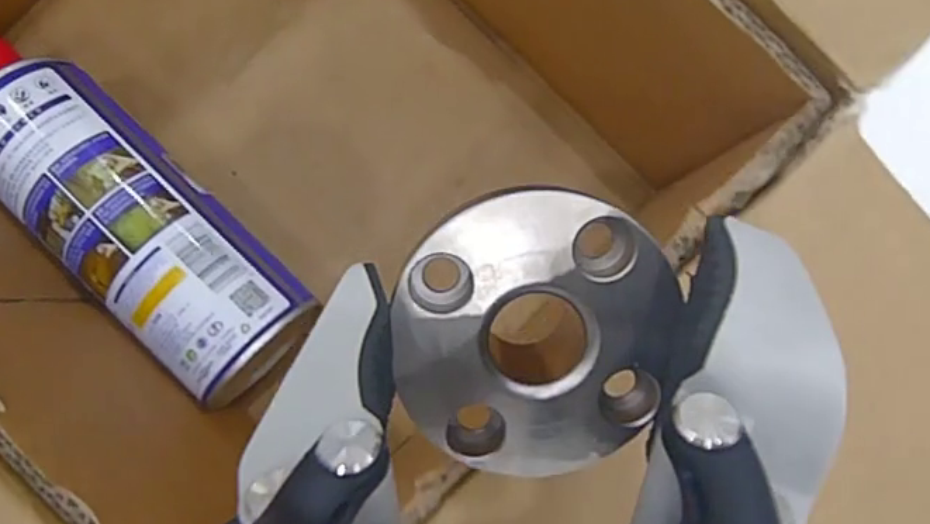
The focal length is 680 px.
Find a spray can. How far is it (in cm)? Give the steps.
Pixel: (172, 266)
Opposite edges: (58, 257), (164, 149)
Apparent size = sqrt((164 - 58)^2 + (257 - 149)^2) = 151 px
True size: about 5.9 cm
Distance from the camera = focal length * true size / apparent size = 680 * 5.9 / 151 = 26.6 cm
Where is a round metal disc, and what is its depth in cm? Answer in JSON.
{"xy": [555, 251], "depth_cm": 11.3}
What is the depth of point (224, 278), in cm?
26.3
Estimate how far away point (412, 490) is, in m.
0.18
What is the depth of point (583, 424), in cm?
11.8
